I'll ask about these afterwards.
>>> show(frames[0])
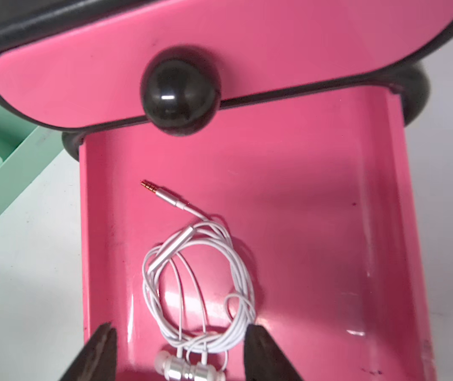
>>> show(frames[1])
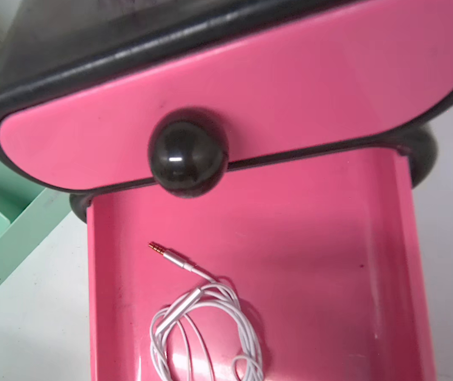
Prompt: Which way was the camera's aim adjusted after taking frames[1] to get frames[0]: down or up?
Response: down

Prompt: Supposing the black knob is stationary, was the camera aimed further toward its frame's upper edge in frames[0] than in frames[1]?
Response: no

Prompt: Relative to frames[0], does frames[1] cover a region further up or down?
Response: up

